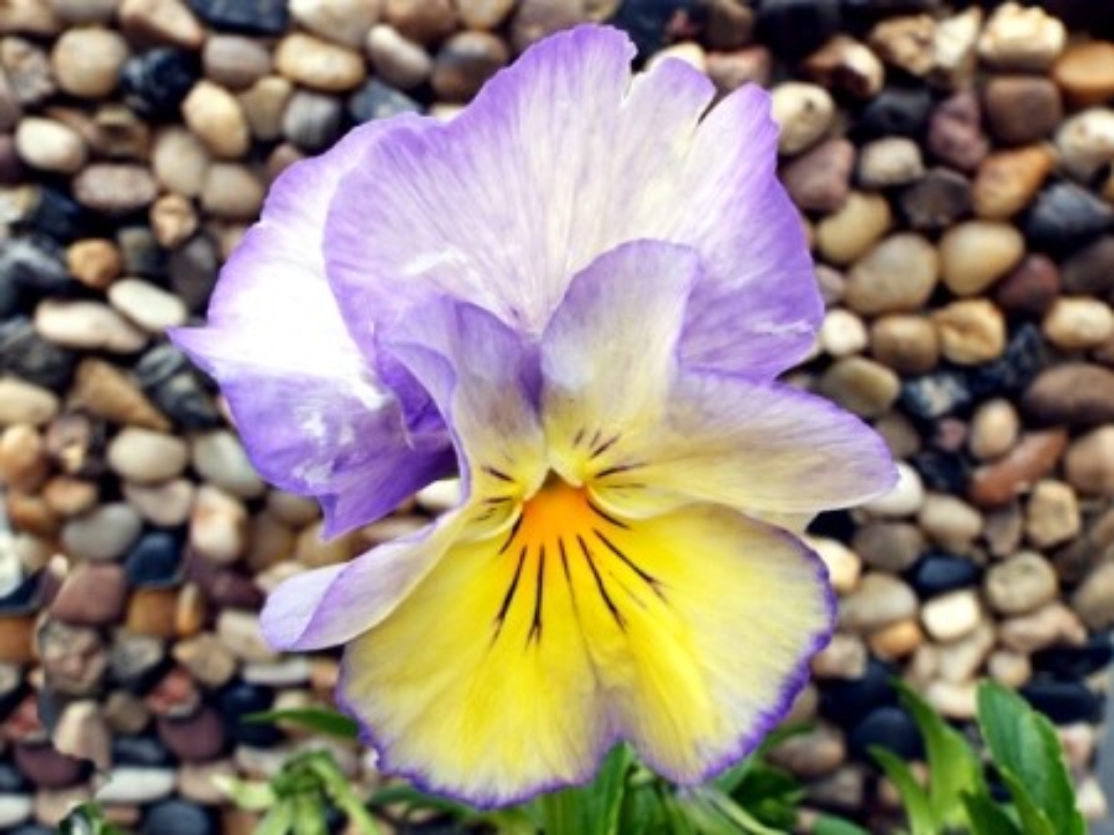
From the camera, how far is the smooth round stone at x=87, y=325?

13.0 inches

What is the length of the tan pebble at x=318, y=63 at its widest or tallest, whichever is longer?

0.5 inches

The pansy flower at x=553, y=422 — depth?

6.8 inches

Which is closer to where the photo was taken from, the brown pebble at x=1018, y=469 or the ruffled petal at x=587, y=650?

the ruffled petal

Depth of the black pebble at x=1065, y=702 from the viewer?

13.7 inches

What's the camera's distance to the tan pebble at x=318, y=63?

12.4 inches

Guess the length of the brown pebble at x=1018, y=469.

0.7 inches

